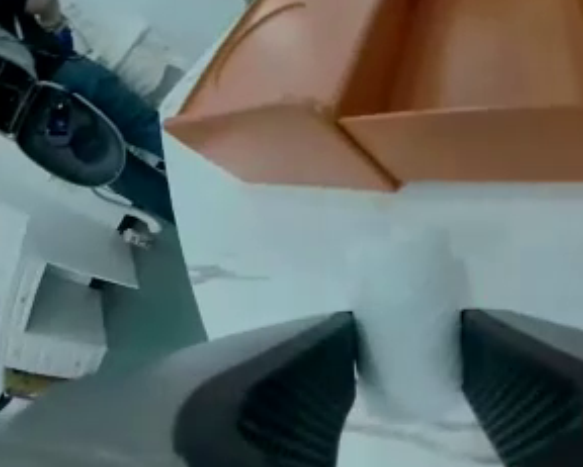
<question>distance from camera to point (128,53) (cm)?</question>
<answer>about 140.0 cm</answer>
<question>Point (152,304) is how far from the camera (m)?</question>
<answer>about 1.873 m</answer>
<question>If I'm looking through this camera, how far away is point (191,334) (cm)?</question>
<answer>about 157.1 cm</answer>
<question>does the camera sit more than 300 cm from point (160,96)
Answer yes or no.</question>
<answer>no</answer>
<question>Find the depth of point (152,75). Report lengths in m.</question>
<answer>about 1.515 m</answer>
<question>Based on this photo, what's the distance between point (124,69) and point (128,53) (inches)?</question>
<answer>about 3.3 in</answer>
